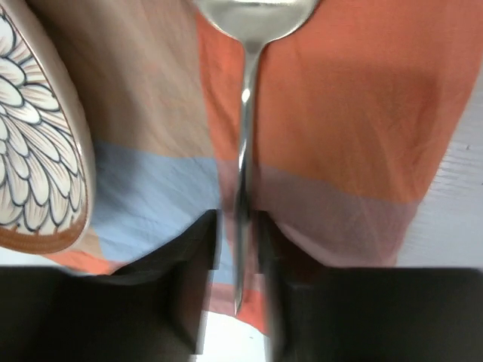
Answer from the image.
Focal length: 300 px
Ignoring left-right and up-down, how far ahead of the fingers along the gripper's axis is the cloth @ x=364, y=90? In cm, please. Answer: 0.9
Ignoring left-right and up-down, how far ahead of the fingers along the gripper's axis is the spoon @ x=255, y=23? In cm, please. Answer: 2.3
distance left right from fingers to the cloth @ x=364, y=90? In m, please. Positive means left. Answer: -0.047
